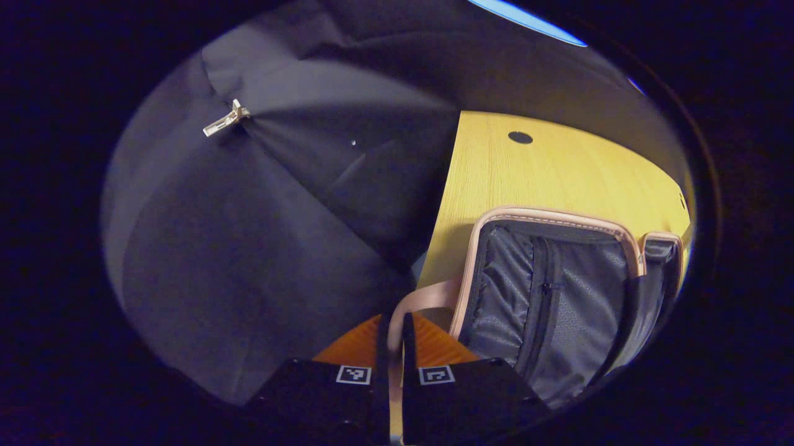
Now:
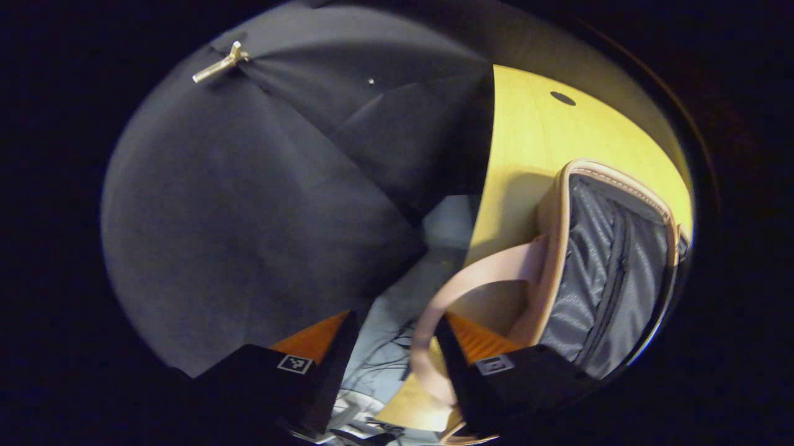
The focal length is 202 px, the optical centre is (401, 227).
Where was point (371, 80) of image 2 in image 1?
[353, 142]
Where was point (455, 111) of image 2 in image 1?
[428, 163]
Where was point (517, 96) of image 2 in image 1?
[473, 146]
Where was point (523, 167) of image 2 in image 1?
[464, 219]
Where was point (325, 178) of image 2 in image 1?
[318, 231]
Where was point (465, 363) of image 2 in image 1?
on the gripper
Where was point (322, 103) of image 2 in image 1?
[313, 166]
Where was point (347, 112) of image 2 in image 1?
[334, 173]
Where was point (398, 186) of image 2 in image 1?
[383, 238]
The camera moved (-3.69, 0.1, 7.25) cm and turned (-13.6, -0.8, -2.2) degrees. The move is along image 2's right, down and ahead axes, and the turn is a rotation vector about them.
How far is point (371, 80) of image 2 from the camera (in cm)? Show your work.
In image 1: (353, 142)
Lens distortion: too large to triangulate
Estimated depth ≈ 27.6 cm
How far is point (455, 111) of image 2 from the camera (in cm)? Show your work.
In image 1: (428, 163)
Lens distortion: too large to triangulate
Estimated depth ≈ 39.2 cm
